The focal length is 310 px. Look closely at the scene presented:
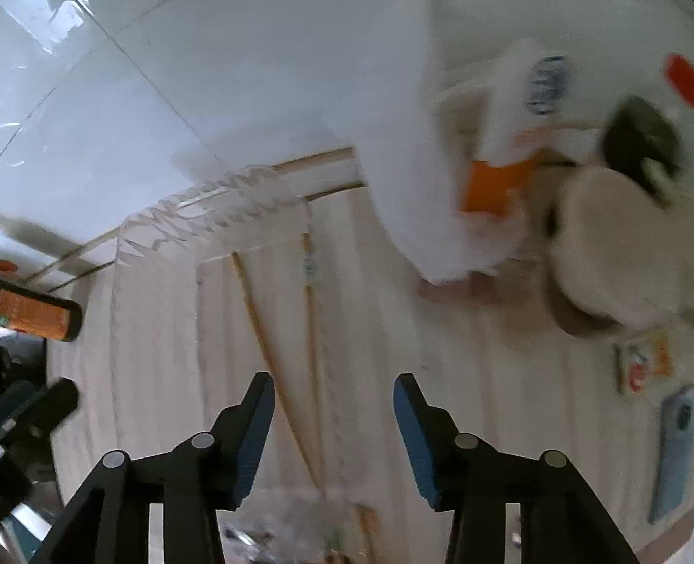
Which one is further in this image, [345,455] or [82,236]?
[82,236]

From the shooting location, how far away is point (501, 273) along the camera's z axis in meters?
0.24

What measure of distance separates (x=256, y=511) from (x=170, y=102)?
13.15 inches

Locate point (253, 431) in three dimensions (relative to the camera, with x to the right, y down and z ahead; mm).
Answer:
(-28, 44, 82)

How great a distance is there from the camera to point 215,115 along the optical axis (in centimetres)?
17.9

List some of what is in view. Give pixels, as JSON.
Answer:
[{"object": "clear tray", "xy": [214, 210]}]

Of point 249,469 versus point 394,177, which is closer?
point 249,469

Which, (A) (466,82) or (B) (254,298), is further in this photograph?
(B) (254,298)

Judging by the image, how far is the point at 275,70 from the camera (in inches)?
6.15

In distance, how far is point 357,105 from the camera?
0.19 m

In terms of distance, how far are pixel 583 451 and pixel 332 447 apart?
228 millimetres

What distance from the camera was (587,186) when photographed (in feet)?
0.31

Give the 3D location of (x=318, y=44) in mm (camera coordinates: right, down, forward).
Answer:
(-15, -138, 143)

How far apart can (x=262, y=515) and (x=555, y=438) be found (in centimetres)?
26.8

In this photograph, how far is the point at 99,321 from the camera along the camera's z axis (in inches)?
12.15

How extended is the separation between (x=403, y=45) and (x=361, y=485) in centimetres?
30.1

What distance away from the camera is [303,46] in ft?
0.47

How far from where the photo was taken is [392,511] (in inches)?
8.07
